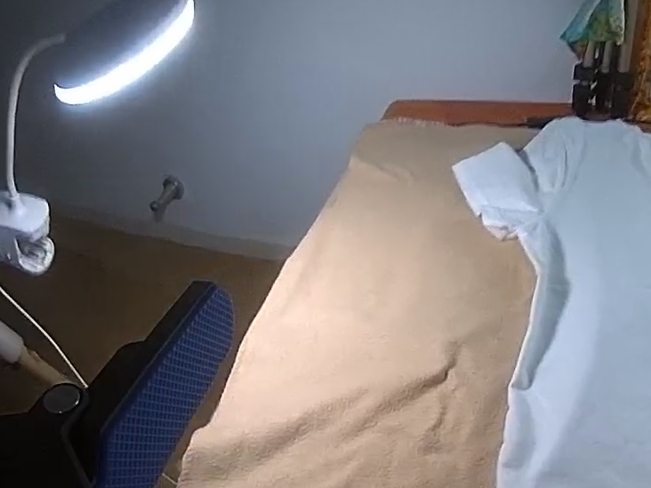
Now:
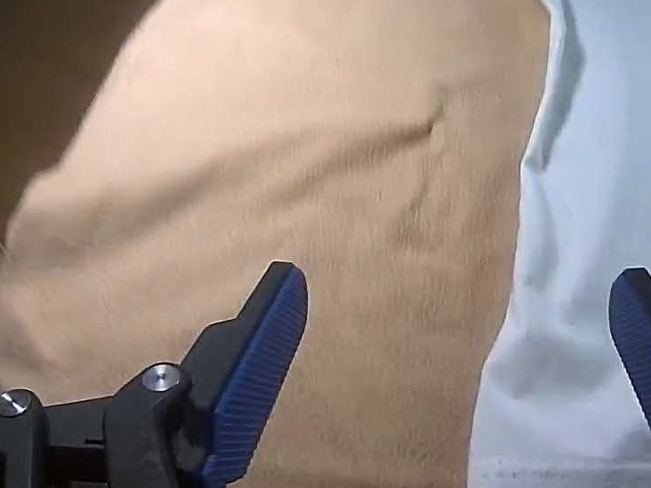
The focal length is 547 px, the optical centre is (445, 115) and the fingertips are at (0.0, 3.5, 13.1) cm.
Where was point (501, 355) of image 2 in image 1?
out of view
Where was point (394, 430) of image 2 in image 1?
out of view
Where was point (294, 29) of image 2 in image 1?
[351, 315]
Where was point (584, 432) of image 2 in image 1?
out of view
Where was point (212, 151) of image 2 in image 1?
[304, 407]
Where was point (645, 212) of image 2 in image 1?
[606, 400]
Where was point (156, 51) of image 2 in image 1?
[261, 345]
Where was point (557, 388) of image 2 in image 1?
out of view
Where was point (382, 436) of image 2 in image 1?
out of view
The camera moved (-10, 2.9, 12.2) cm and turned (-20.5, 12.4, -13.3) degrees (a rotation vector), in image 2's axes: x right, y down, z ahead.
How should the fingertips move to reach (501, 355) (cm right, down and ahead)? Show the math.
Match in image 1: out of view, so can't triangulate
Estimated depth ≈ 19.4 cm
Right of the camera ≈ 2.2 cm
Down from the camera ≈ 9.1 cm
From the fingertips = (right, down, depth) - fingertips = (2.2, 9.1, 19.4) - (0.0, 3.5, 13.1) = (2.2, 5.6, 6.3) cm
If I closed now, would that point be between the fingertips? no
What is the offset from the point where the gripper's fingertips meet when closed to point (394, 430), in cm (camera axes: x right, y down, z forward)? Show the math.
Match in image 1: out of view, so can't triangulate
Estimated depth ≈ 16.5 cm
Right of the camera ≈ -1.7 cm
Down from the camera ≈ 10.8 cm
From the fingertips = (right, down, depth) - fingertips = (-1.7, 10.8, 16.5) - (0.0, 3.5, 13.1) = (-1.7, 7.3, 3.4) cm
If I closed now, would that point be between the fingertips? no
